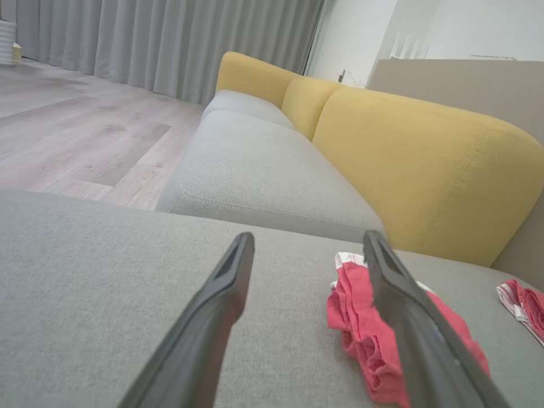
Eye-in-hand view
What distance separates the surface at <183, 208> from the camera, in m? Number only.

0.583

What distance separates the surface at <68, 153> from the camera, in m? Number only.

1.379

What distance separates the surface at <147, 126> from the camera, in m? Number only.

2.111

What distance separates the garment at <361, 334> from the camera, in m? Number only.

0.223

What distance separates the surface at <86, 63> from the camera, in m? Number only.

3.247

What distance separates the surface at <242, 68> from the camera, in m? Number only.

2.661

